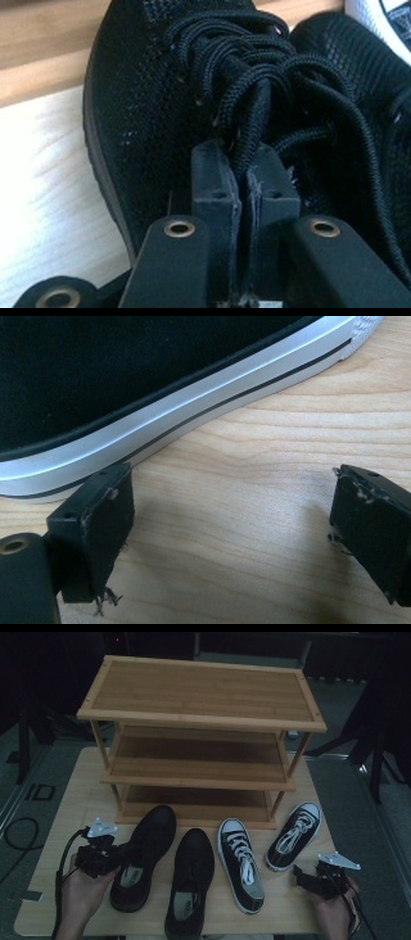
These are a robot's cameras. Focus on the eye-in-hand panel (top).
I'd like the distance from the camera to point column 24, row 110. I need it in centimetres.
23
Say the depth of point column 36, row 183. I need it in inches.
8
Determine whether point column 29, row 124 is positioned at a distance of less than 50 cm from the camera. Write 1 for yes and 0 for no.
1
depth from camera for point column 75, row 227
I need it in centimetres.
20
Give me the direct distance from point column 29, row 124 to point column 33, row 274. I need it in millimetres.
91
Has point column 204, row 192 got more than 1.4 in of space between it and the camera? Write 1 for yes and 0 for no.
1
